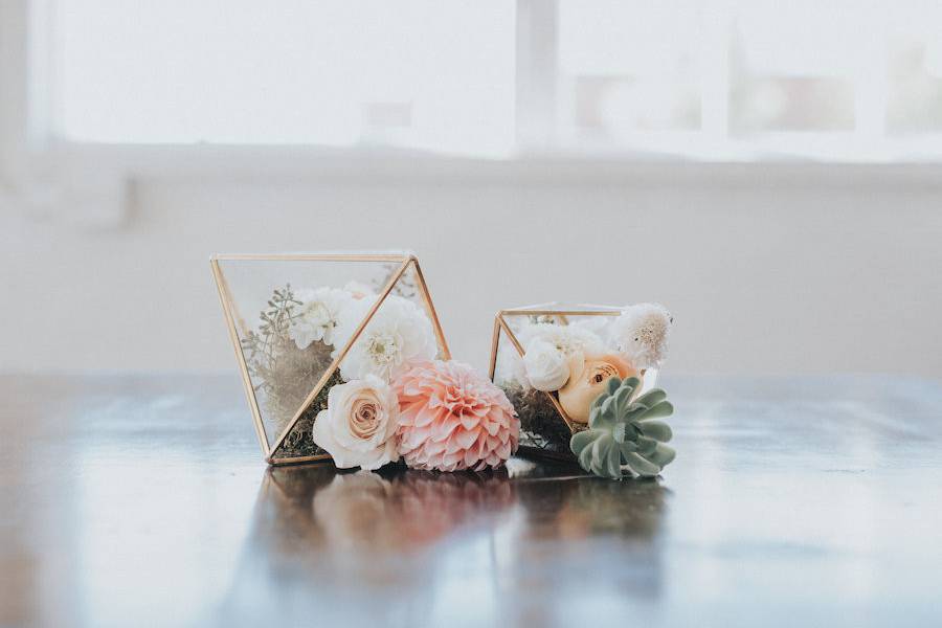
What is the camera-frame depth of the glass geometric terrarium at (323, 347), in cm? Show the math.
Edge pixels: (234, 351), (451, 353)
Real size across the line of sight ≈ 17.3 cm
Size in pixels = √((451 - 234)² + (353 - 351)²) = 217 px
Focal length ≈ 1040 px
Distance = focal length · real size / size in pixels = 1040 · 17.3 / 217 = 82.9 cm
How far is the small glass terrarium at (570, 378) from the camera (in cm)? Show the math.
Edge pixels: (489, 356), (664, 356)
Real size across the line of sight ≈ 14.0 cm
Size in pixels = 664 - 489 = 175 px
Distance = focal length · real size / size in pixels = 1040 · 14.0 / 175 = 83.2 cm
